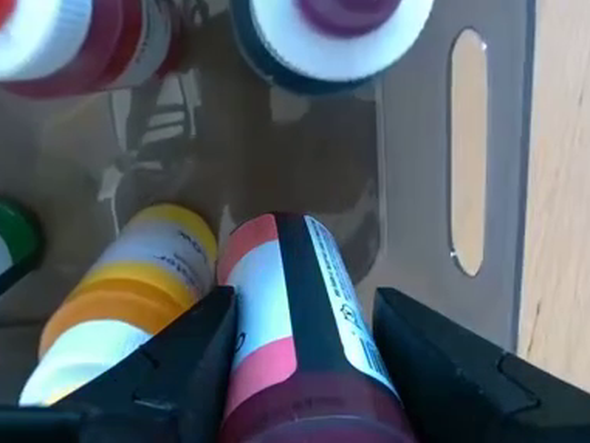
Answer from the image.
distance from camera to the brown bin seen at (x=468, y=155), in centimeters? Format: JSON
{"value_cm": 18.4}
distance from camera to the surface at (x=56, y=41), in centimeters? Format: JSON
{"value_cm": 7.2}
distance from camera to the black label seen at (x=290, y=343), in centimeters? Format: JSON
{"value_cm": 7.9}
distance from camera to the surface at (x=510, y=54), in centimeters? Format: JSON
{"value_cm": 17.5}
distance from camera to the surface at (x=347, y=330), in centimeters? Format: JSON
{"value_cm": 8.5}
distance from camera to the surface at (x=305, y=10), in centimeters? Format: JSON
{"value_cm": 7.1}
